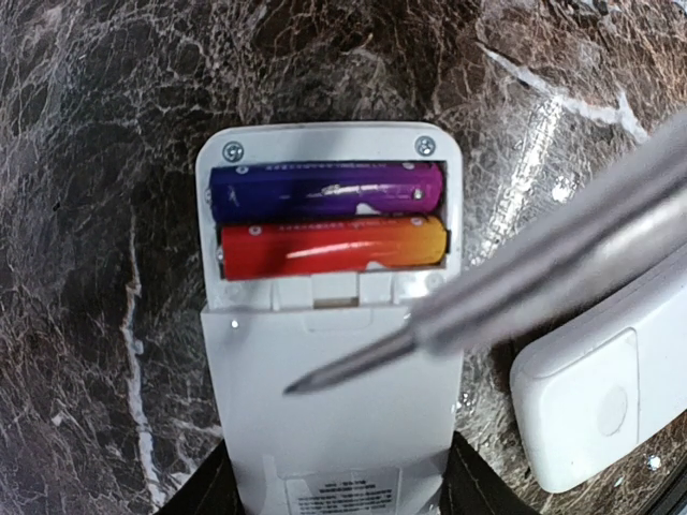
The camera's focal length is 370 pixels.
the orange-red battery at <337, 246> size along longest axis: 1.6 inches.
d(the orange-red battery at <337, 246>, the screwdriver at <620, 225>): 3.2 inches.
